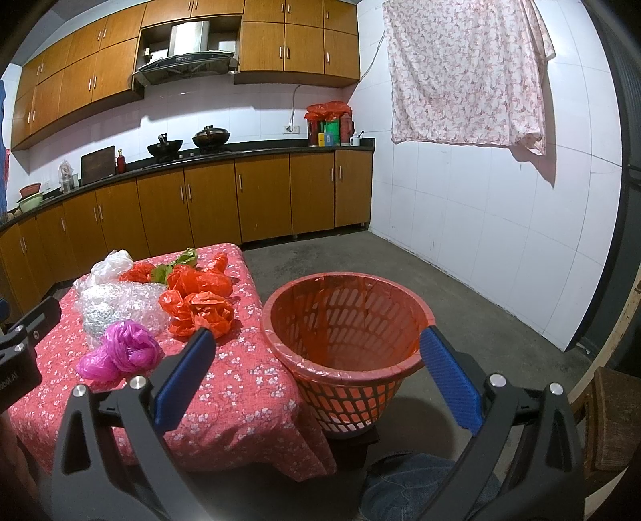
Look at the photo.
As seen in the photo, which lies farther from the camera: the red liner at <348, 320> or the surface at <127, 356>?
red liner at <348, 320>
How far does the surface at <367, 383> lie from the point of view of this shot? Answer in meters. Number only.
0.262
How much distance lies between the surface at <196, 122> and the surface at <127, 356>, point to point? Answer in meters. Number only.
2.258
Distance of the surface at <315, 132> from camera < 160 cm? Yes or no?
no
